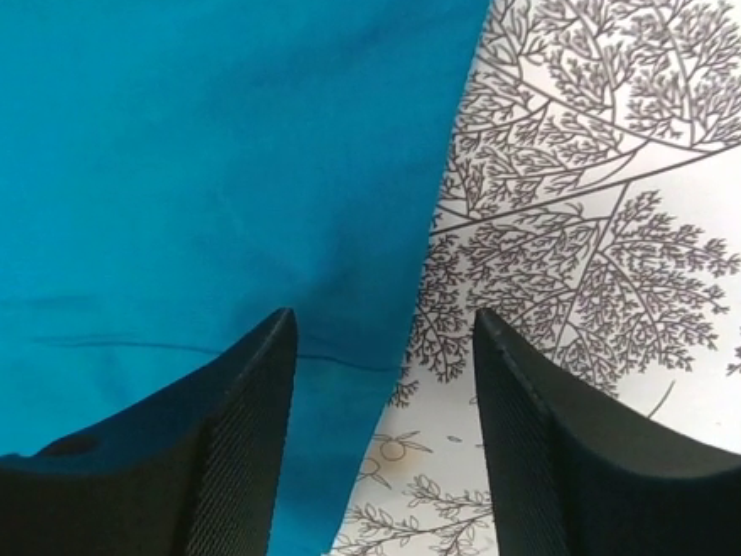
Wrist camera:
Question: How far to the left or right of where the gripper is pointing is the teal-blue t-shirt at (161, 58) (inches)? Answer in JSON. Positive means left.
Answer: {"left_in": 1.9}

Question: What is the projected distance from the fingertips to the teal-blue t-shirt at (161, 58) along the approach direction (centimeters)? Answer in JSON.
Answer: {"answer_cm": 4.1}

